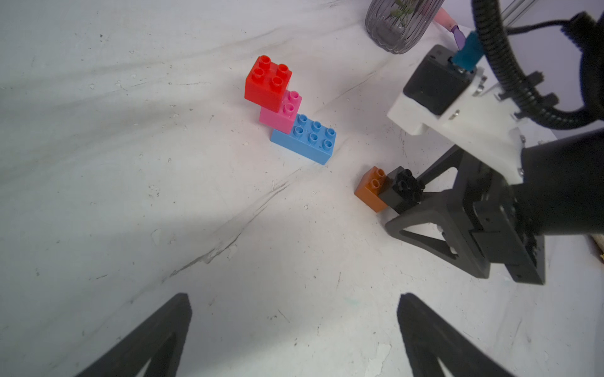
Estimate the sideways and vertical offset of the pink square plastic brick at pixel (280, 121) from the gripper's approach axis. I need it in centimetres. The alignment correction needed for the pink square plastic brick at pixel (280, 121) in the end effector's frame is 1.5 centimetres to the left and 5.0 centimetres up.
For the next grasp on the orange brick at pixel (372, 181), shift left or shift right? Right!
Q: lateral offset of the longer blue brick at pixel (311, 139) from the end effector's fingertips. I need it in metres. About 0.014 metres to the right.
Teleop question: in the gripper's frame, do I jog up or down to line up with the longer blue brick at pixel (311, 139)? In gripper coordinates, pointing straight at the longer blue brick at pixel (311, 139) requires the gripper to move up.
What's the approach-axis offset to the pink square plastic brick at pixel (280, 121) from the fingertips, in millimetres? About 137 millimetres along the axis.
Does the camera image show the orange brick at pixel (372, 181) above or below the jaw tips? In the camera image, the orange brick at pixel (372, 181) is above the jaw tips.
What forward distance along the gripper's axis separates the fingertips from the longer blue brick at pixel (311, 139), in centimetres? The longer blue brick at pixel (311, 139) is 14.4 centimetres ahead.
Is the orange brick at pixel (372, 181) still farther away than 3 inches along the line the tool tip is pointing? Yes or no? Yes.
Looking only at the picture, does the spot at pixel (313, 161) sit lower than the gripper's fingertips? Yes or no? No.
